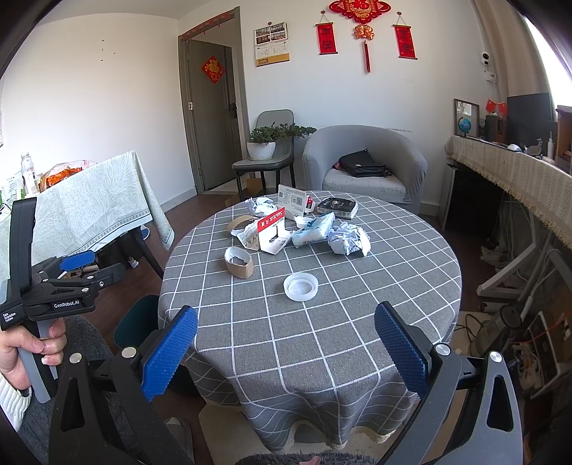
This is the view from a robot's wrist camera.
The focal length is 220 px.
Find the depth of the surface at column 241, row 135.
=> 113.5 inches
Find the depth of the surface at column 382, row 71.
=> 45.7 inches
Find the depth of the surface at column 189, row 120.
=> 81.7 inches
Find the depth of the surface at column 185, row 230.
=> 65.3 inches
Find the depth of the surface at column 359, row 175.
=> 49.0 inches
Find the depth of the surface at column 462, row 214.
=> 47.1 inches
